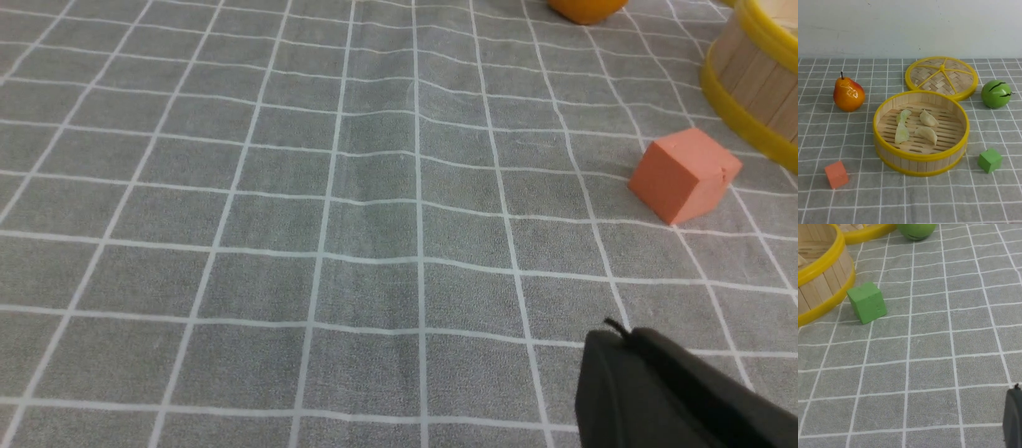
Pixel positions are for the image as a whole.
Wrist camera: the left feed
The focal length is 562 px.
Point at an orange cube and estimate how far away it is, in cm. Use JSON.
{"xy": [684, 174], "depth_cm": 29.9}
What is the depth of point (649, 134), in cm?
37.5
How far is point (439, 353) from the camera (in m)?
0.24
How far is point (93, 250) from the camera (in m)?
0.25
